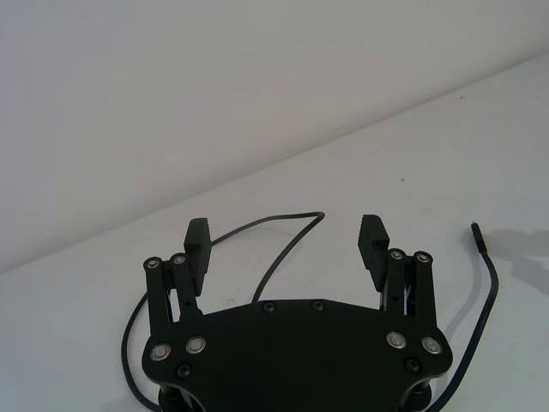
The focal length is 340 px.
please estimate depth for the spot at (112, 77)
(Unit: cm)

40.7

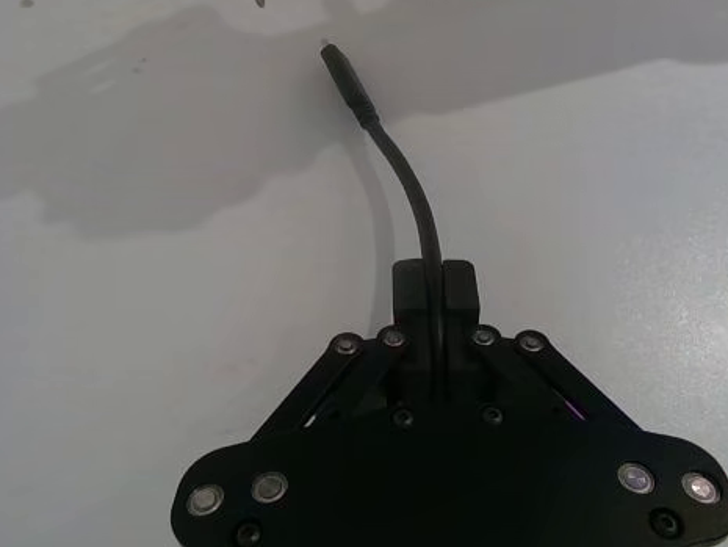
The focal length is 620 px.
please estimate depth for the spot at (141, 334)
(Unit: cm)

19.3

